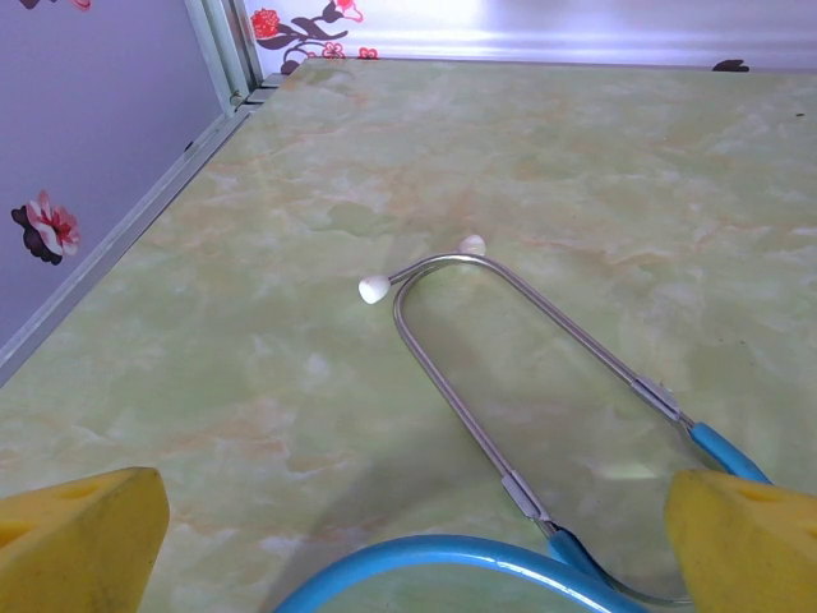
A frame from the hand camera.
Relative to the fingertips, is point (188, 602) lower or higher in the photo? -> Point (188, 602) is lower in the photo.
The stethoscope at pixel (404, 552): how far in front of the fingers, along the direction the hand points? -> The stethoscope at pixel (404, 552) is 2.4 centimeters ahead.
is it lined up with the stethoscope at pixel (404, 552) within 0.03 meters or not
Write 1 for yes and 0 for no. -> 0
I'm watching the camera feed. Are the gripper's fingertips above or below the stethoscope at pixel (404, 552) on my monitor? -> The gripper's fingertips appear above the stethoscope at pixel (404, 552) in the photo.
